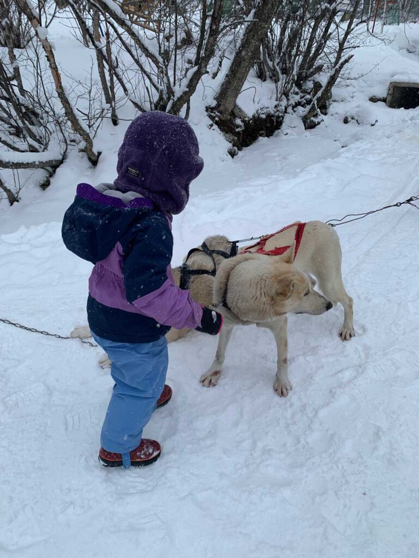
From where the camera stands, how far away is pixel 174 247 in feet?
15.1

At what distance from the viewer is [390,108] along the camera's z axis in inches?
424

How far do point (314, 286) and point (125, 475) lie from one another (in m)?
2.34

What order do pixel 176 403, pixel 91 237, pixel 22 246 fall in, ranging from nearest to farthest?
1. pixel 91 237
2. pixel 176 403
3. pixel 22 246

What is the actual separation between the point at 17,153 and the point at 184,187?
19.0ft

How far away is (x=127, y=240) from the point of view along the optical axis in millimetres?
1572

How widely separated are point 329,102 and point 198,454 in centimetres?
1220

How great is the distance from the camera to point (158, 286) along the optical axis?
1.62m

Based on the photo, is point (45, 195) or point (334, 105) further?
point (334, 105)

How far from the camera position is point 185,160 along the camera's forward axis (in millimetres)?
1672

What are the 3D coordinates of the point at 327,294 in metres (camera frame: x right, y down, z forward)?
(1.16, 0.15, 3.27)

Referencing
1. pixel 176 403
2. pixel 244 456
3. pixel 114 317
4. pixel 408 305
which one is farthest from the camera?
pixel 408 305

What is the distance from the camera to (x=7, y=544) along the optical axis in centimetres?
183

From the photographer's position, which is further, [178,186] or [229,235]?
[229,235]

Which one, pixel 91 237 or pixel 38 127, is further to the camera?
pixel 38 127

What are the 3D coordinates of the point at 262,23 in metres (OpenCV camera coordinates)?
(1.17, -5.67, 7.35)

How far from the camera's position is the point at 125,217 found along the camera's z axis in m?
1.53

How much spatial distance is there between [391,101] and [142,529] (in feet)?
44.3

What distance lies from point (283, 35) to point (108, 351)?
36.9ft

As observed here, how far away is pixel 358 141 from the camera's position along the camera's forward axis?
323 inches

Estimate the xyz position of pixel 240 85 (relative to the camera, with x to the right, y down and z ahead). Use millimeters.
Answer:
(768, -4822, 8273)

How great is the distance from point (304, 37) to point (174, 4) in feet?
17.4

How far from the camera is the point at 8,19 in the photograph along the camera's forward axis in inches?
252
